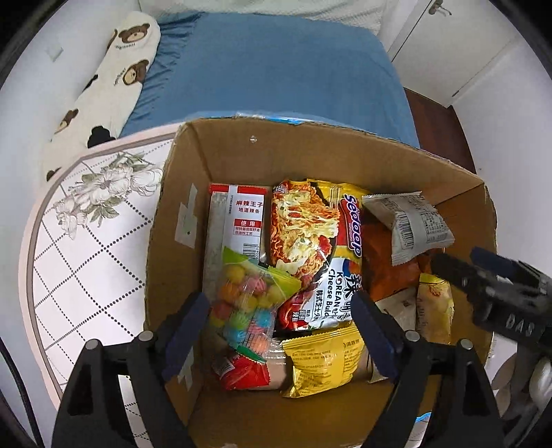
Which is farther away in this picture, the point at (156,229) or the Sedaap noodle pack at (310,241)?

The Sedaap noodle pack at (310,241).

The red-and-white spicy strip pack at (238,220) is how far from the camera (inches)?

Around 8.4 inches.

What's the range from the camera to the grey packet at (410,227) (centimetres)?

Around 17.1 centimetres.

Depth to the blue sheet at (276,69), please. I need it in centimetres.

Around 66.7 centimetres.

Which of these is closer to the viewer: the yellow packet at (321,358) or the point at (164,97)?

The yellow packet at (321,358).

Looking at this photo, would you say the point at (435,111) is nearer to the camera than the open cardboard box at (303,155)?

No.

